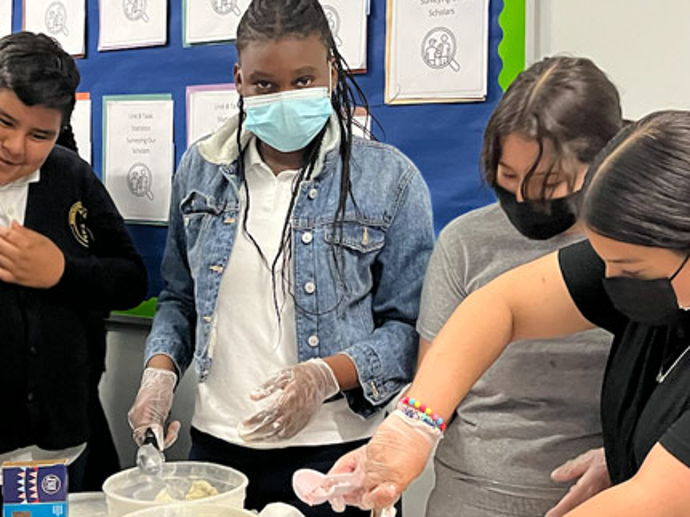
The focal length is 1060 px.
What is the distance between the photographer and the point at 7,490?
5.42 feet

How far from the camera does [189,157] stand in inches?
85.8

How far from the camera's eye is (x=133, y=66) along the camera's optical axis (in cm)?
280

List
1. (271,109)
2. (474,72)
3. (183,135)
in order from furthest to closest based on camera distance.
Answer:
(183,135) → (474,72) → (271,109)

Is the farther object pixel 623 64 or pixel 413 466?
pixel 623 64

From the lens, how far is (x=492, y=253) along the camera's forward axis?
69.1 inches

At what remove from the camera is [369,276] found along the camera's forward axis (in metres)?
2.02

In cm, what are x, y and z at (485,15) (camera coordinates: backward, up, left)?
(-227, 51, -29)

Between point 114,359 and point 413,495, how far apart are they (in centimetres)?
96

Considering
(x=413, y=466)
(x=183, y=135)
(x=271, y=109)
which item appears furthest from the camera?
(x=183, y=135)

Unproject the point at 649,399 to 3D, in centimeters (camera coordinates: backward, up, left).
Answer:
(-137, -18, -39)

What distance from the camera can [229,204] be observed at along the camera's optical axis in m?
2.07

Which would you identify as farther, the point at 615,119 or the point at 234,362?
the point at 234,362

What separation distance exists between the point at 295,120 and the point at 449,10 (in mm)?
546

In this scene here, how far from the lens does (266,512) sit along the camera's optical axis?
5.39 feet

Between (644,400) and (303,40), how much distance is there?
0.93 m

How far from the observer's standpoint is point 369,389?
1.91 m

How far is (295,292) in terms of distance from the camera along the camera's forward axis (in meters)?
2.00

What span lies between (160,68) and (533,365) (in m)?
1.47

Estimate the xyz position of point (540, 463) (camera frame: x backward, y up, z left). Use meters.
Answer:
(-1.66, -0.32, -0.30)

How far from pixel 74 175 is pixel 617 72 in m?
1.13

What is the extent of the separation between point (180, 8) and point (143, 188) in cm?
47

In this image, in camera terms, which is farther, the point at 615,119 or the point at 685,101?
the point at 685,101
